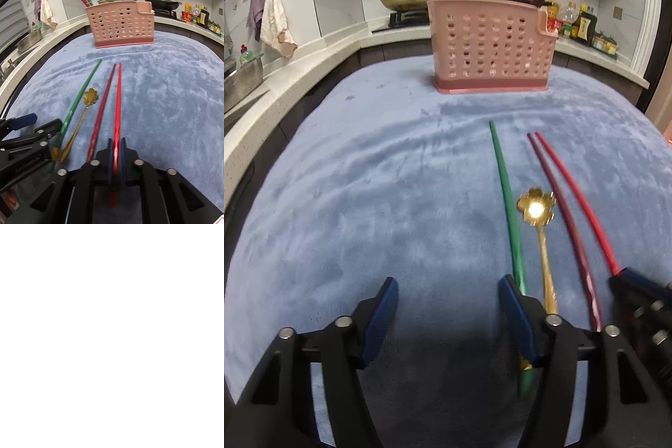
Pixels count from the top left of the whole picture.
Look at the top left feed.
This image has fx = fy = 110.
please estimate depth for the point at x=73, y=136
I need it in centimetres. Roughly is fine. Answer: About 14 cm.
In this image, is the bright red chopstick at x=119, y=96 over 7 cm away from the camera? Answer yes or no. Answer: Yes.
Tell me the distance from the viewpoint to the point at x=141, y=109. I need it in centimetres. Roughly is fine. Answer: About 14 cm.
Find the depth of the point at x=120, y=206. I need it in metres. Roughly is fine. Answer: About 0.08 m.
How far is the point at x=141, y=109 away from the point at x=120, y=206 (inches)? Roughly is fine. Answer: About 5 in.
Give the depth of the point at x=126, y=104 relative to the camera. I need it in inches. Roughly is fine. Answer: About 6 in.
